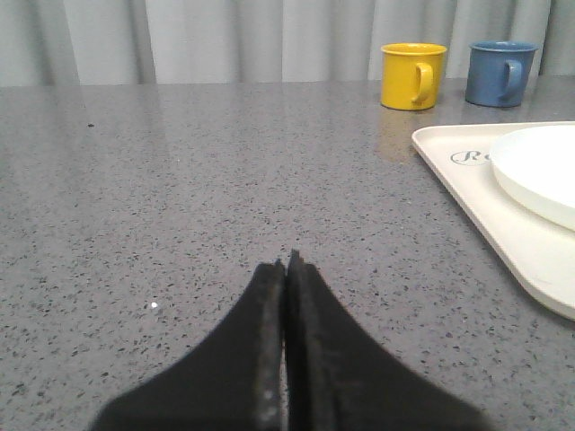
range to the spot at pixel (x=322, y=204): 32.2 cm.
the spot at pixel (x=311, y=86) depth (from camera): 67.6 cm.
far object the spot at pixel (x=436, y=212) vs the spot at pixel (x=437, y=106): The spot at pixel (x=437, y=106).
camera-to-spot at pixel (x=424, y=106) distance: 54.1 cm.
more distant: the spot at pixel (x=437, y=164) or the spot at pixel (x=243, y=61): The spot at pixel (x=243, y=61).
